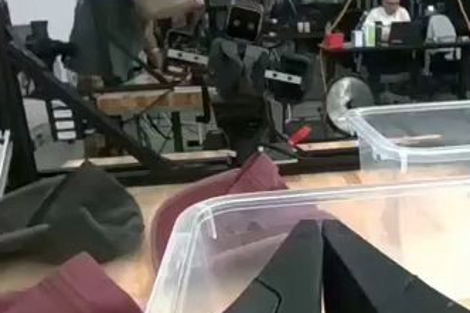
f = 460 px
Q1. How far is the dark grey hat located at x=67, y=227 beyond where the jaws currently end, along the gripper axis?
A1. 33.5 cm

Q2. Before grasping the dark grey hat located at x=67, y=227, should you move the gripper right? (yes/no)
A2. no

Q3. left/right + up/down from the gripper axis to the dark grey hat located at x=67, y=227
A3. left by 24.1 cm, down by 17.4 cm

